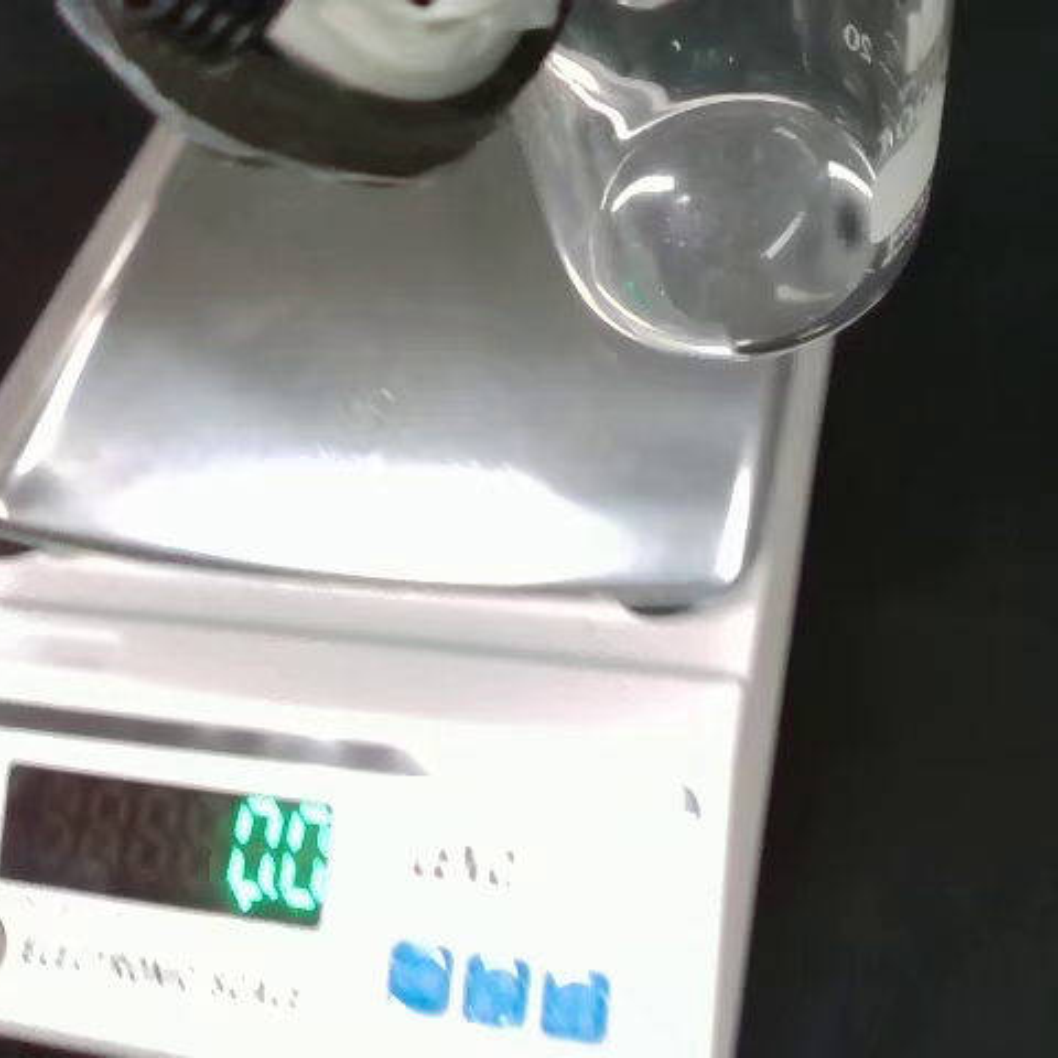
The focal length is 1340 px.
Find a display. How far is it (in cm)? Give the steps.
Position in the image: (199, 849)
Endpoints: (158, 903), (174, 787)
Apparent size = sqrt((174 - 158)^2 + (903 - 787)^2) = 117 px
Physical size ≈ 2.4 cm
Distance = focal length * physical size / apparent size = 1340 * 2.4 / 117 = 27.5 cm
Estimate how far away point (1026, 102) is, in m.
0.39
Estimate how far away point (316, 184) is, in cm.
34.8
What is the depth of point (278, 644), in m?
0.29
